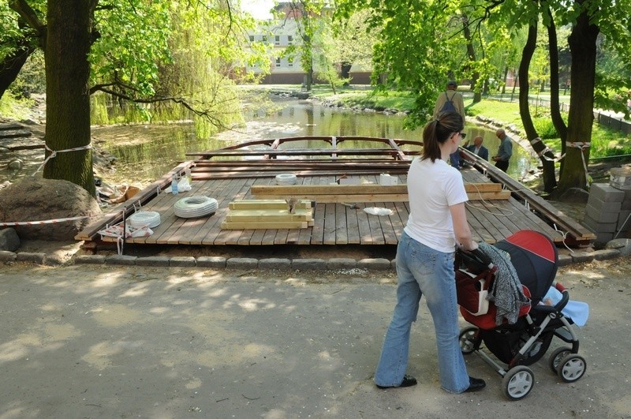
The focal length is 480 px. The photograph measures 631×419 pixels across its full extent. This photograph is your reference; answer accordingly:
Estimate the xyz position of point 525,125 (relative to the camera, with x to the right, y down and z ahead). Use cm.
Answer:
(539, -216, 1237)

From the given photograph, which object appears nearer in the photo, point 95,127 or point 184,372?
point 184,372

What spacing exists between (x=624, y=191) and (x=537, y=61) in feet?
99.5

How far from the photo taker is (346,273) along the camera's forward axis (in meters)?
6.12

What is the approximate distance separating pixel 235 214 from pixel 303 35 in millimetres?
7197

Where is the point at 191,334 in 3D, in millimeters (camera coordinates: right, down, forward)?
(-1197, 1201, 4648)

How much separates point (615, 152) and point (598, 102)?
5.11 meters

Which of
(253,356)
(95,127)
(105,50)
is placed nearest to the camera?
(253,356)

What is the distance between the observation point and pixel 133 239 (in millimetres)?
6715

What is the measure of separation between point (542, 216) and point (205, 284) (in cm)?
543

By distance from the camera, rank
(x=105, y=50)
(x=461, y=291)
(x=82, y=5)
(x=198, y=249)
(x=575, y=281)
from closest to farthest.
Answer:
(x=461, y=291) → (x=575, y=281) → (x=198, y=249) → (x=82, y=5) → (x=105, y=50)

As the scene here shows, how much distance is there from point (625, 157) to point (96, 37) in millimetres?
14460

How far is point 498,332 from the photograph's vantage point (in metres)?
3.70

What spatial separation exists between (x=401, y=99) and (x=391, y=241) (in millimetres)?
36109

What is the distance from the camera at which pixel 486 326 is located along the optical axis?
3.57 meters

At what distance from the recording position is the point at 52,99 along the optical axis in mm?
8367

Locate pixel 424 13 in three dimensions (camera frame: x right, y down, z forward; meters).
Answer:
(2.43, -4.37, 10.73)

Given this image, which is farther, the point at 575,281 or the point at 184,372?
the point at 575,281

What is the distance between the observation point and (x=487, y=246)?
355 centimetres

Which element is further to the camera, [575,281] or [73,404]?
[575,281]

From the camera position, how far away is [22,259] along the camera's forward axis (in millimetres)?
6480

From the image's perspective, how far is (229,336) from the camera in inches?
181

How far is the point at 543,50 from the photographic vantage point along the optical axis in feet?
99.9
